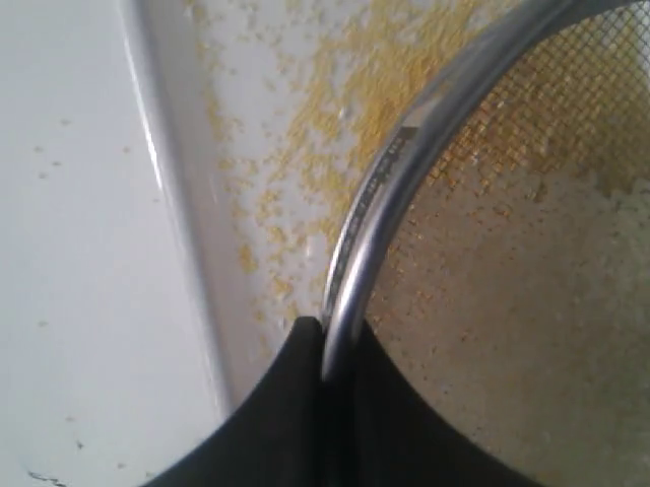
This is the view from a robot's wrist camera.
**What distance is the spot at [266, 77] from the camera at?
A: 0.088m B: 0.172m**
B

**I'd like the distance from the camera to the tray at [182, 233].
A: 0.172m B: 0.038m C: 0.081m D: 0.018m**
A

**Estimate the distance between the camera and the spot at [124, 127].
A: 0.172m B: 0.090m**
A

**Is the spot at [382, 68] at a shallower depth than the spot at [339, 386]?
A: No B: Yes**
A

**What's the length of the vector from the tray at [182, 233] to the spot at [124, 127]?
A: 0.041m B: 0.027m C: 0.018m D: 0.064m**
A

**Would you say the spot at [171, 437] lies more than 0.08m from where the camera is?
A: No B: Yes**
B

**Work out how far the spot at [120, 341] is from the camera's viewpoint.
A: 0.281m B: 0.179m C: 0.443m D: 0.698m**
B

